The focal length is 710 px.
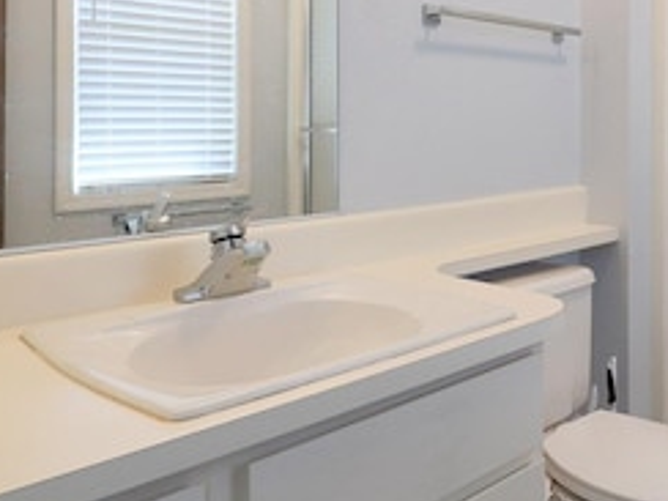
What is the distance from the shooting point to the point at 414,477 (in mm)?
953

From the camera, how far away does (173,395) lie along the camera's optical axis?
33.6 inches

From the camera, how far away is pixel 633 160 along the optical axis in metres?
1.84

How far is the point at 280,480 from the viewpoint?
850 millimetres

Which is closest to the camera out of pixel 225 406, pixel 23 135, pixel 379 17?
pixel 225 406

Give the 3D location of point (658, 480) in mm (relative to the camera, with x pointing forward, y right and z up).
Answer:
(1332, 617, -442)

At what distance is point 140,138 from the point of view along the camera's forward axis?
53.0 inches

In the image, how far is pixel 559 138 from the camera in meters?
1.89

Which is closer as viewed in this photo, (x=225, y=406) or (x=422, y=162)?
(x=225, y=406)

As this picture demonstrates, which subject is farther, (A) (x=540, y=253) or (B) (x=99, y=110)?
(A) (x=540, y=253)

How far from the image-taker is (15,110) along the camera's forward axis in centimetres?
124

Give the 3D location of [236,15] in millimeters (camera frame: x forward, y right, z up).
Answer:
(1391, -172, 446)

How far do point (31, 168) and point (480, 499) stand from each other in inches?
33.0

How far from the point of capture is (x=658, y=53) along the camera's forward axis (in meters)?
1.84

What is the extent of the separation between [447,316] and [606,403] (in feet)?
3.59

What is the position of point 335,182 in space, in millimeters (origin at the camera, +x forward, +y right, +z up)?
(1512, 14, 144)

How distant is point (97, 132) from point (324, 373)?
0.66 m

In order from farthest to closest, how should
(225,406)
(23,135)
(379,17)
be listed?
(379,17)
(23,135)
(225,406)

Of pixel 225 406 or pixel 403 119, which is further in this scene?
pixel 403 119

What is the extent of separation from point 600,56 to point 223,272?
47.7 inches

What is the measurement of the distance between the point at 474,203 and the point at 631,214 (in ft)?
1.64

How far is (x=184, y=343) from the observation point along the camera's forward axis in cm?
120

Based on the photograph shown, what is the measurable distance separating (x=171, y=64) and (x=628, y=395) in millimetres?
1444
